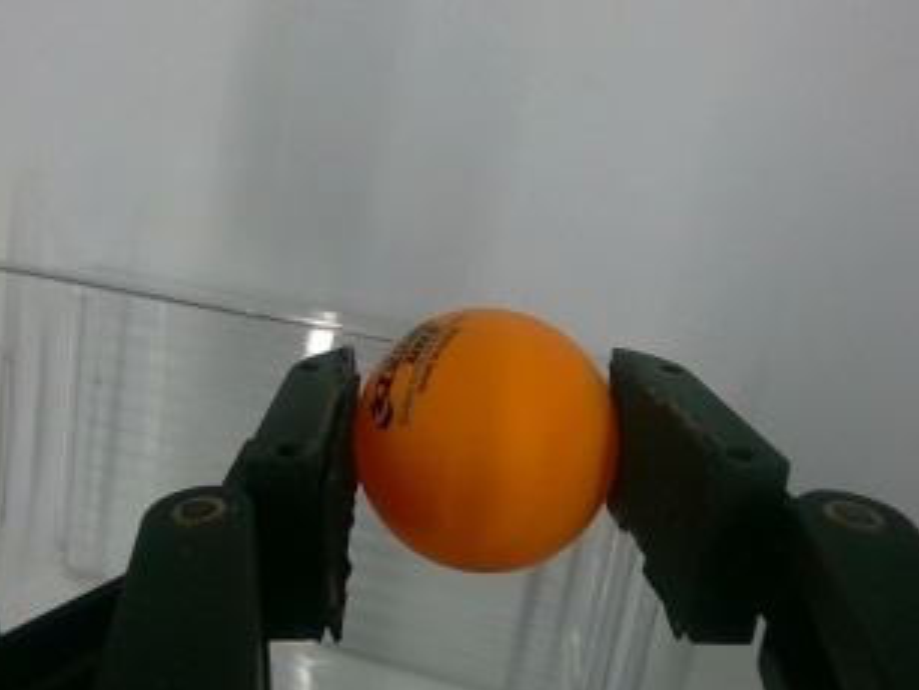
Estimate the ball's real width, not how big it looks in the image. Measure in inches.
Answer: I'd put it at 1.3 in.
